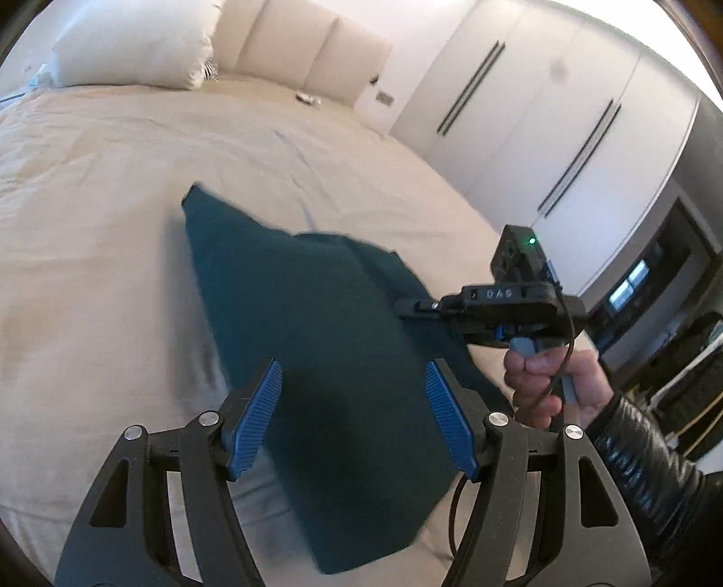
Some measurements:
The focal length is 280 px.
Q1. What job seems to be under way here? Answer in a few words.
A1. Handling or folding a garment

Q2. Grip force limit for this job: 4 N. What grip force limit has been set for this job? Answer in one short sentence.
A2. The grip force limit is 4 N.

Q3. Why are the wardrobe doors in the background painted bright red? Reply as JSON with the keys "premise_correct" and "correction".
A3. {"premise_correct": false, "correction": "The wardrobe doors are white, not red."}

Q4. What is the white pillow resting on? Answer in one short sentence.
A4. The white pillow is resting on the bed.

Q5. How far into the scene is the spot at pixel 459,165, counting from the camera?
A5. ~197.0 centimeters.

